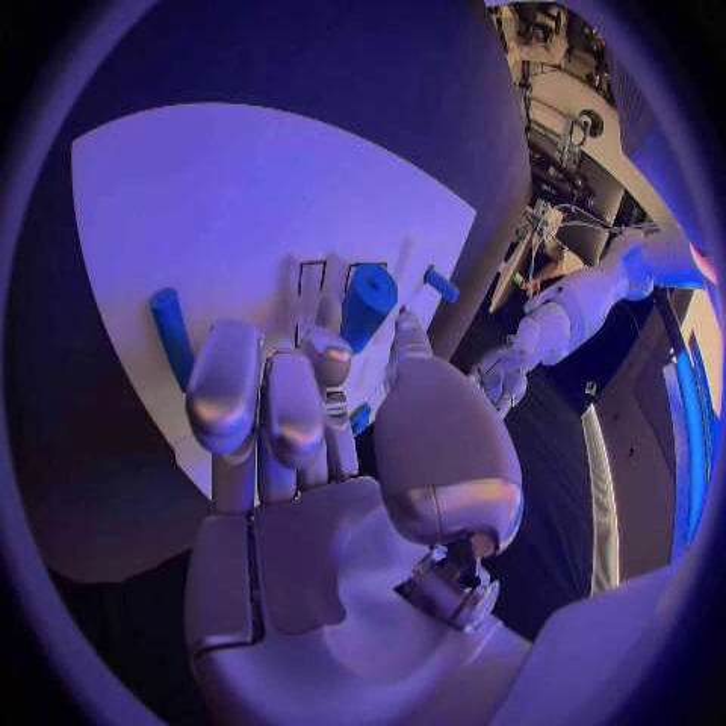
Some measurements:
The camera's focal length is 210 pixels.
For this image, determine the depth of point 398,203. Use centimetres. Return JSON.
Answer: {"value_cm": 14.7}
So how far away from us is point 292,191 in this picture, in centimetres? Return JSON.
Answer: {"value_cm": 9.4}
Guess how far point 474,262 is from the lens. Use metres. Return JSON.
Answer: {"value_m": 0.352}
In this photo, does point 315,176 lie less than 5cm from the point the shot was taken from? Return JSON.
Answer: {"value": false}
